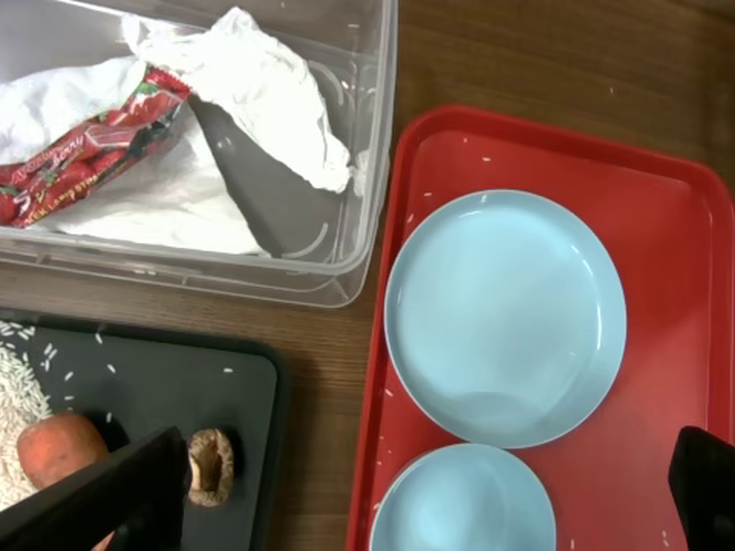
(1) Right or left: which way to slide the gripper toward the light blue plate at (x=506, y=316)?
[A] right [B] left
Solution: [A]
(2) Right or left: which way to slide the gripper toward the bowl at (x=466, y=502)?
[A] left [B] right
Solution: [B]
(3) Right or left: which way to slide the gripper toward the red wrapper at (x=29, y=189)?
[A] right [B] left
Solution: [B]
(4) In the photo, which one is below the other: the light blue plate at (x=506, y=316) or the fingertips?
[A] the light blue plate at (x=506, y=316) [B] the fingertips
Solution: [B]
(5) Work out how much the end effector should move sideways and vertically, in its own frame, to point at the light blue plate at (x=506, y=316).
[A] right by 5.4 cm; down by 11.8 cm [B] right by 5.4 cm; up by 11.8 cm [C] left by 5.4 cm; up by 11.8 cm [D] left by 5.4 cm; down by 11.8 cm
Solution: [A]
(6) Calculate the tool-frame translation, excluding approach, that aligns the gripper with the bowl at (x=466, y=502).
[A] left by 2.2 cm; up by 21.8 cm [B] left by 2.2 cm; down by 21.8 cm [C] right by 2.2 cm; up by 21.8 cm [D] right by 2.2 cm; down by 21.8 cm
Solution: [D]
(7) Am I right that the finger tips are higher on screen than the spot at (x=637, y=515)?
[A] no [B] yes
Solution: [B]
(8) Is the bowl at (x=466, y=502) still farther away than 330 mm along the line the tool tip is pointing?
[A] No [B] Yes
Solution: [A]
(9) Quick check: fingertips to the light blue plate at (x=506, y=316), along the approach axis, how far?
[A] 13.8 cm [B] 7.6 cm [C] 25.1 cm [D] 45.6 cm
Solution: [C]
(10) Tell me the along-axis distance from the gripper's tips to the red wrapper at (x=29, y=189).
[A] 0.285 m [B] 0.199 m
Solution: [B]
